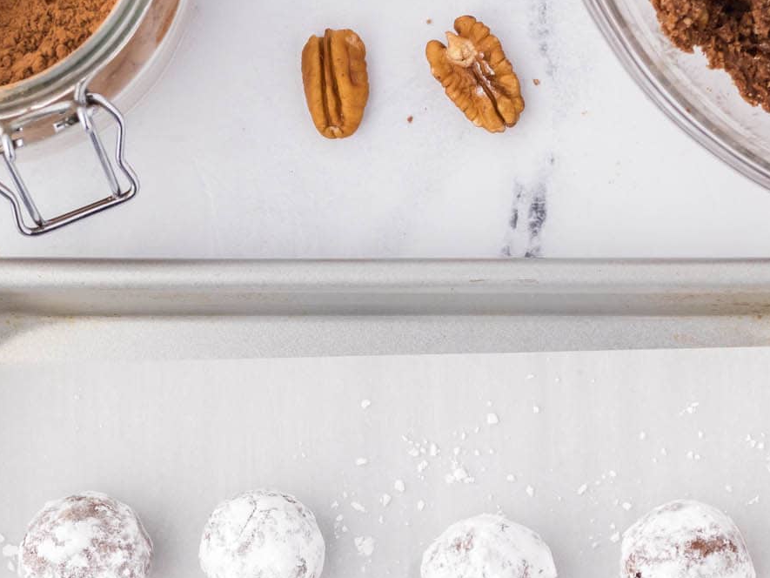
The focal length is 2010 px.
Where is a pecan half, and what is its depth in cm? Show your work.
Position in the image: (478, 75)
Opposite edges: (451, 30), (507, 126)
Size in pixels = √((507 - 451)² + (126 - 30)²) = 111 px
Real size ≈ 2.9 cm
Distance from the camera = focal length · real size / size in pixels = 2010 · 2.9 / 111 = 52.5 cm
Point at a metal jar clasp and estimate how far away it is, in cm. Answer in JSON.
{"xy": [63, 118], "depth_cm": 47.7}
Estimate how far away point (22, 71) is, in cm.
47.3
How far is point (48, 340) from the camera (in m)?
0.515
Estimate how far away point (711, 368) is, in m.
0.514
